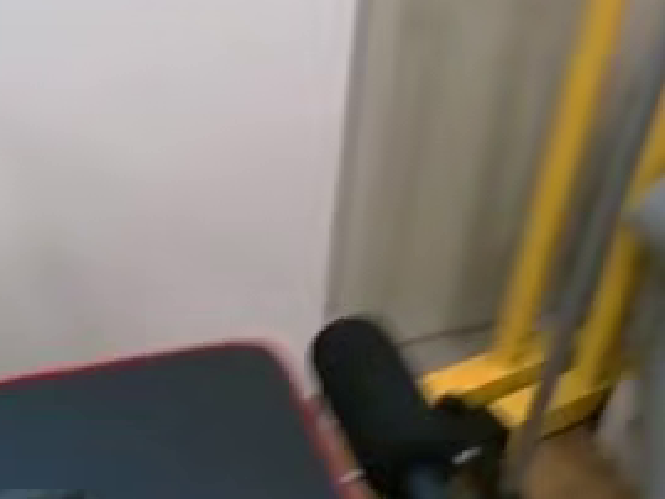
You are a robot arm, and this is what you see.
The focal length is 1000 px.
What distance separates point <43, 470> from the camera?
51.6 centimetres

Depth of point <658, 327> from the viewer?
100.5 centimetres

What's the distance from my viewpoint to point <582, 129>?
97.9 centimetres

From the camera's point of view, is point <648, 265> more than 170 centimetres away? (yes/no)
no

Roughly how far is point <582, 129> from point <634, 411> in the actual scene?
29.4 centimetres

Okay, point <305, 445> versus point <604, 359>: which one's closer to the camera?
point <305, 445>

